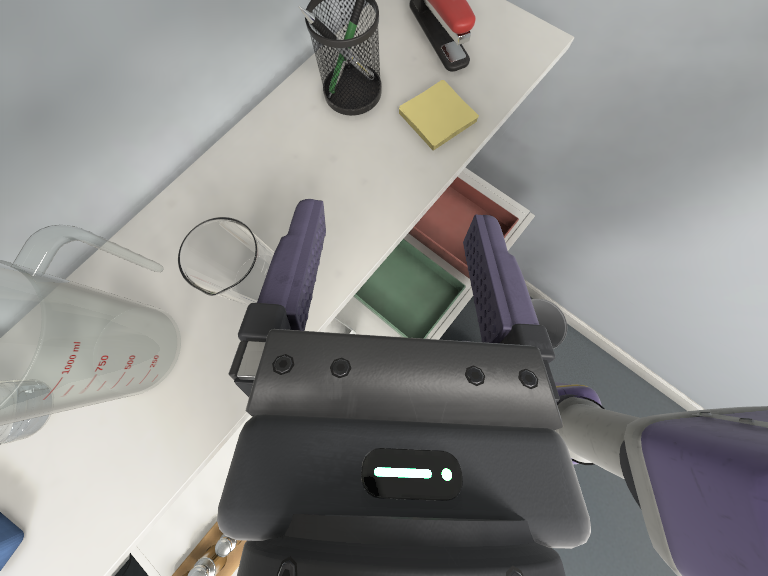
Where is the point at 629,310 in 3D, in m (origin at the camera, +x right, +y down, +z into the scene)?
(1.019, 0.093, 1.199)

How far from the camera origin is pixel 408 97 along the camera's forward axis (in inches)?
16.06

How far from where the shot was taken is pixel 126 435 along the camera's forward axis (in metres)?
0.31

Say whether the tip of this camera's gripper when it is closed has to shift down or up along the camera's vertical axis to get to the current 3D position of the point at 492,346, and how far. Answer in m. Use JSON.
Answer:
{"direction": "down", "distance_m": 0.044}

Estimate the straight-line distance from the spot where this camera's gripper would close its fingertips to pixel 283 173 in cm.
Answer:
31.7

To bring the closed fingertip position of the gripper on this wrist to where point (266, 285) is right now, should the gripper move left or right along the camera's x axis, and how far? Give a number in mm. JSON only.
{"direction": "left", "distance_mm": 43}

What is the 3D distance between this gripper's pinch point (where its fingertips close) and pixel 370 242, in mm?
234

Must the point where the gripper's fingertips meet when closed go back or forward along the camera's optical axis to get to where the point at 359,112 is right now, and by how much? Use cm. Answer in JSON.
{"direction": "forward", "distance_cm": 27.1}

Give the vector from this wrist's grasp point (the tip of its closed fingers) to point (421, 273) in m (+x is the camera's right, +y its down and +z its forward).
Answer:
(0.098, -0.011, 0.674)

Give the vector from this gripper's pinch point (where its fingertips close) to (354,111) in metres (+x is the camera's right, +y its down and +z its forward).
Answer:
(-0.046, -0.212, 0.268)

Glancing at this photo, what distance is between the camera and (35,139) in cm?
27.2

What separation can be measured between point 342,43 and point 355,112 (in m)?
0.09

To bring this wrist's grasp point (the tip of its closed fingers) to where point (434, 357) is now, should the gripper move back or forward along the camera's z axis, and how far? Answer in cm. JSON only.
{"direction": "back", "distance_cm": 5.7}

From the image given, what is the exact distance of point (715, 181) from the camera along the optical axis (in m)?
0.66

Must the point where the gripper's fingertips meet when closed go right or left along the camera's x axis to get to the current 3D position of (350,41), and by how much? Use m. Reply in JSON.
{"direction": "left", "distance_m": 0.042}

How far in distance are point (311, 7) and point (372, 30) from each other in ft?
0.26

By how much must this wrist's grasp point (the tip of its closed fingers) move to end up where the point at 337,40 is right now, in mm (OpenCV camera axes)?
(-56, -235, 181)

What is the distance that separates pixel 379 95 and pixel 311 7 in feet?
0.38

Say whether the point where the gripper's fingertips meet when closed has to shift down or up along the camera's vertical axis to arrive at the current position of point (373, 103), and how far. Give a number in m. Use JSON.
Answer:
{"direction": "up", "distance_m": 0.225}

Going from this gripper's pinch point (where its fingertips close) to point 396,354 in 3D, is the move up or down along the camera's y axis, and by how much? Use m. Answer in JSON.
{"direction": "down", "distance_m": 0.045}
